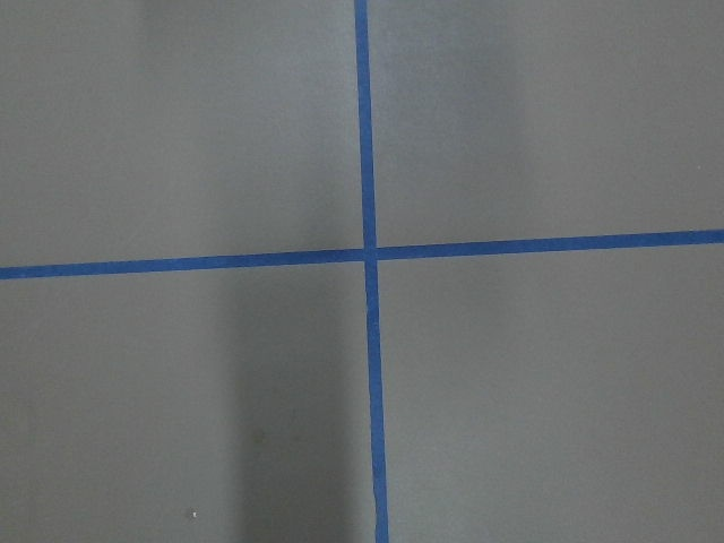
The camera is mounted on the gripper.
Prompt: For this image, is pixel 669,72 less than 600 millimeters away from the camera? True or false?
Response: True

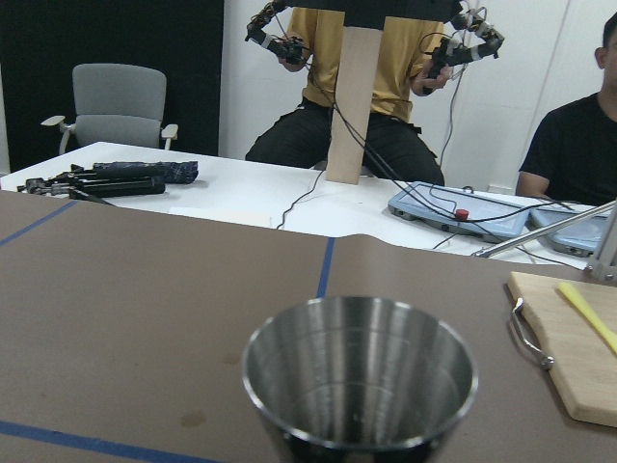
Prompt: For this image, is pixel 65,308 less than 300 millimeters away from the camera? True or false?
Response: False

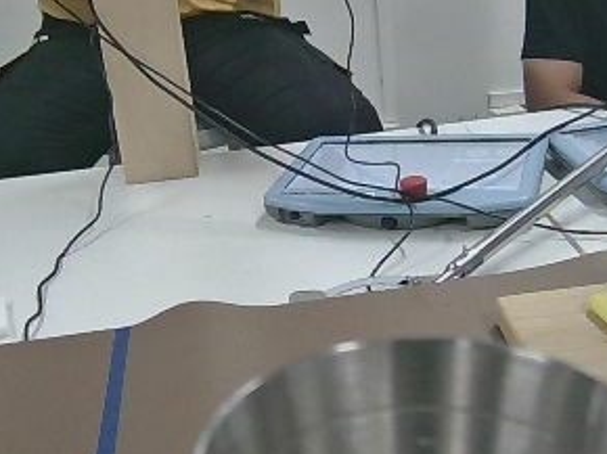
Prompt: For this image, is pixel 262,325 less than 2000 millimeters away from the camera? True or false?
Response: True

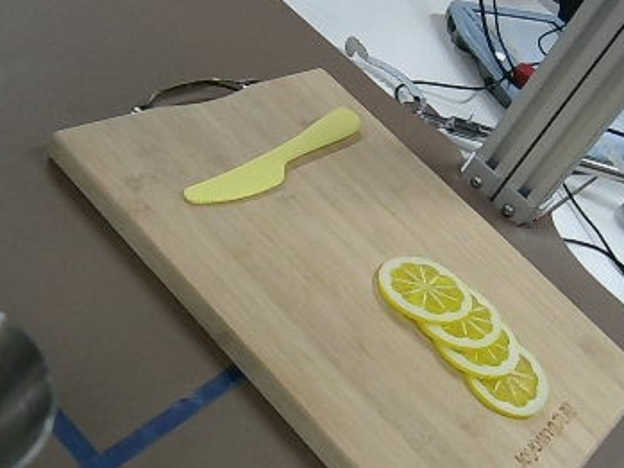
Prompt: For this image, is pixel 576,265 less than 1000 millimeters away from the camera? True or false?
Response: True

